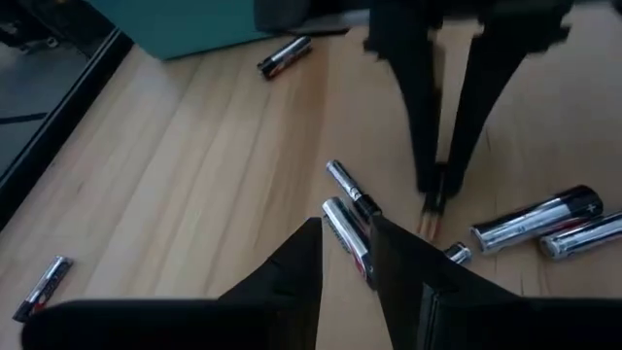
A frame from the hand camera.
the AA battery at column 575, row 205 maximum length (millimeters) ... 50
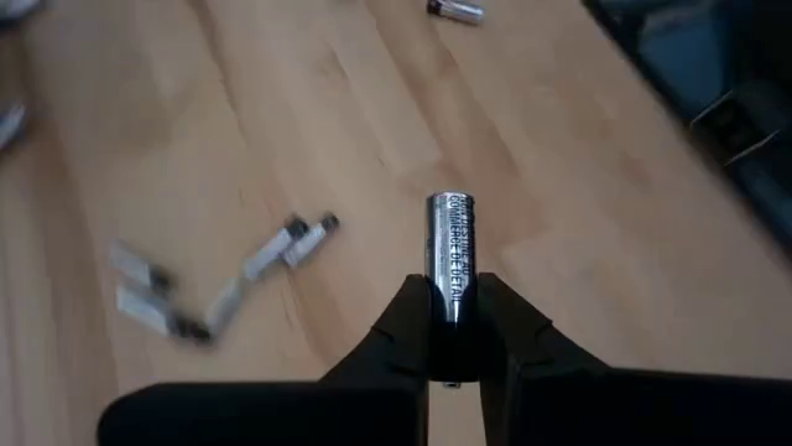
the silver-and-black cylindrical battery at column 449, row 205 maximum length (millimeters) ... 47
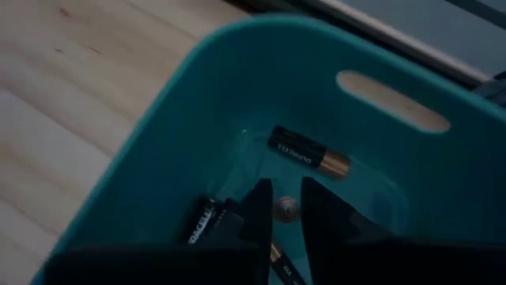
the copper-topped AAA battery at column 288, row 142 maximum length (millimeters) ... 48
